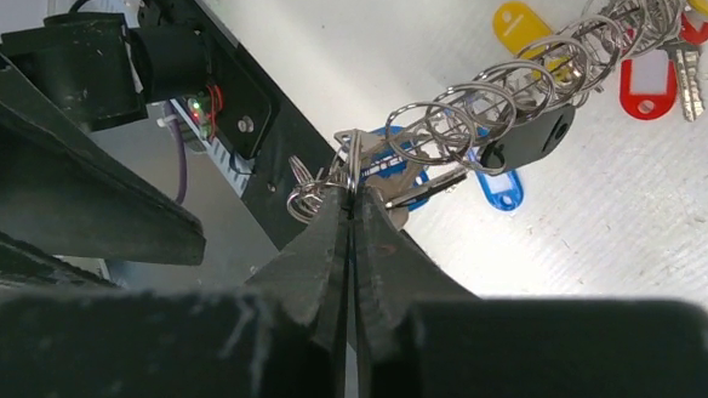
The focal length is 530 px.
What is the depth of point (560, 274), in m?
0.282
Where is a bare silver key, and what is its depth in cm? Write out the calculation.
Position in the image: (683, 51)
Endpoints: (677, 39), (702, 112)
Size in the image = sqrt((702 - 677)^2 + (112 - 39)^2) = 77 px
Real size: about 3.3 cm
Depth = focal length * real size / size in the image = 530 * 3.3 / 77 = 22.7 cm
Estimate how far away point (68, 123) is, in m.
0.151
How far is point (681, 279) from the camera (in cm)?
24.2
